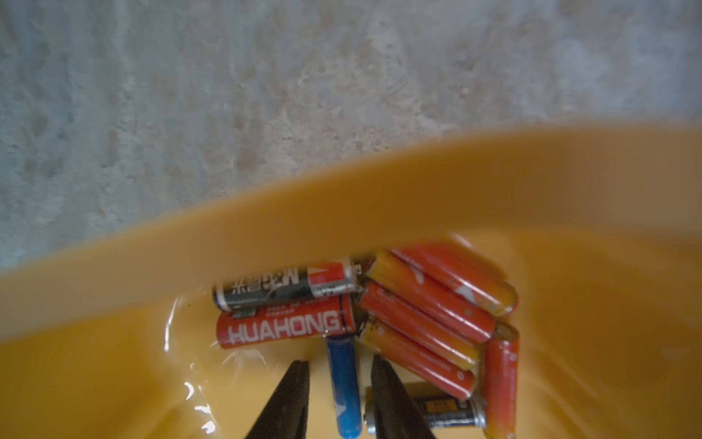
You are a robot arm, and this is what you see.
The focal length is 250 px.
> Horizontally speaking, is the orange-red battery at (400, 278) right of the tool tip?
yes
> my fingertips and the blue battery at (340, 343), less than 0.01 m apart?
no
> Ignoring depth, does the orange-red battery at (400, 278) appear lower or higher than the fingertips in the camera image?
higher
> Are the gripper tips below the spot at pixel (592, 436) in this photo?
no
